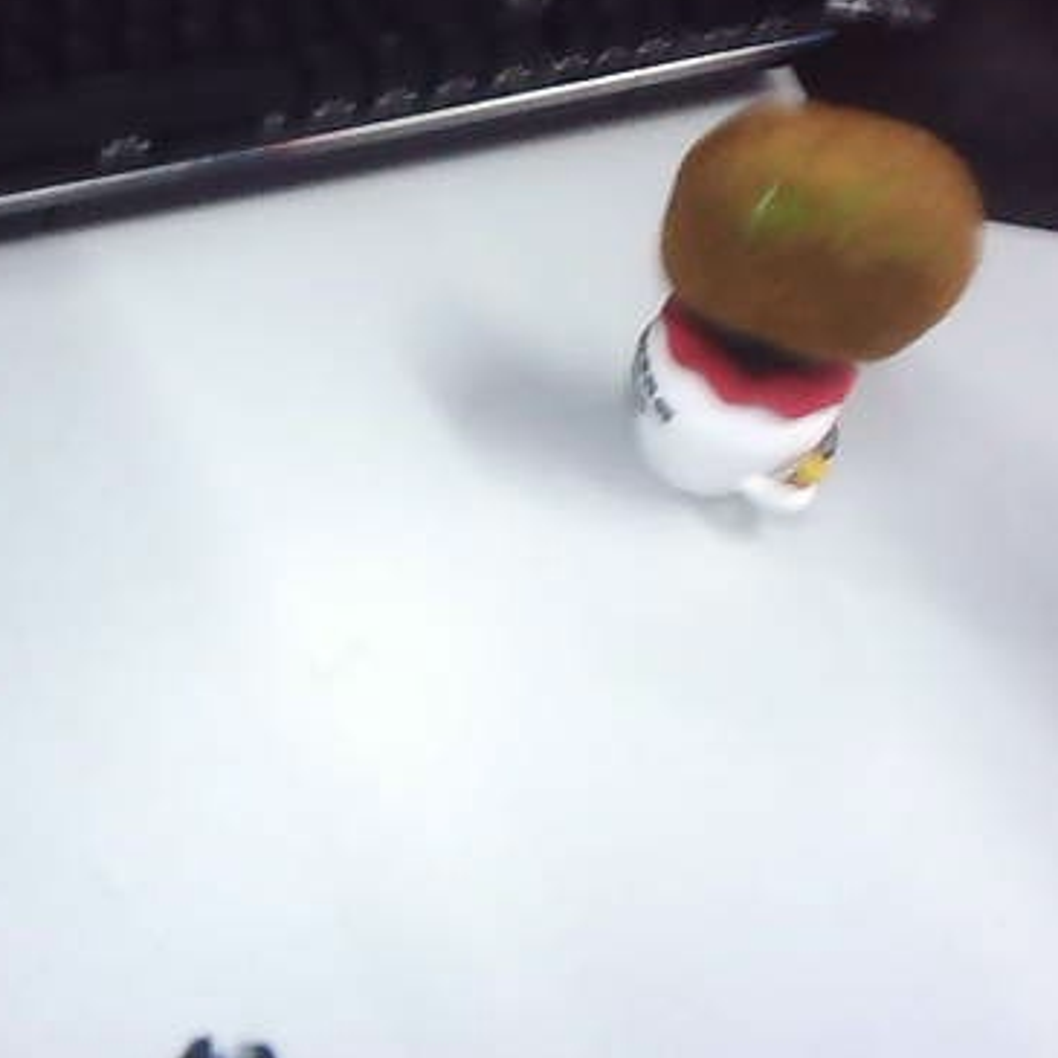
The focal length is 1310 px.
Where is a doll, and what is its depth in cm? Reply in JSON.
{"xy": [818, 230], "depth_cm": 28.9}
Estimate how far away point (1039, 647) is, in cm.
34.8
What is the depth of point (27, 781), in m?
0.264
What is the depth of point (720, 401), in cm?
32.6
